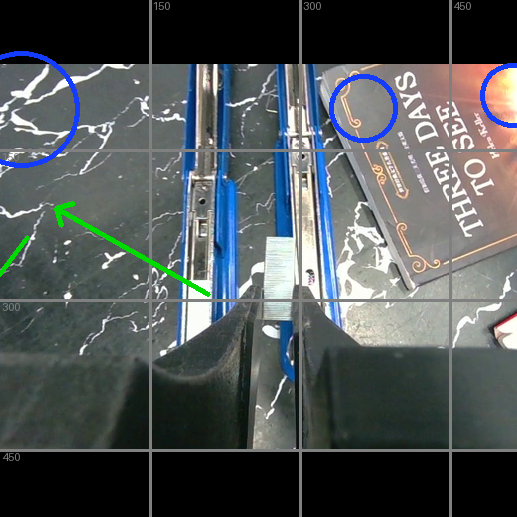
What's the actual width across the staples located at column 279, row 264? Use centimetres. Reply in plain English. I'd say 1.2 centimetres.
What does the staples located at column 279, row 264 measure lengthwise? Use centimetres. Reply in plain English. My estimate is 3.3 centimetres.
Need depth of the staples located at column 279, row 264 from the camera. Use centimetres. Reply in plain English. 14.9 centimetres, roughly.
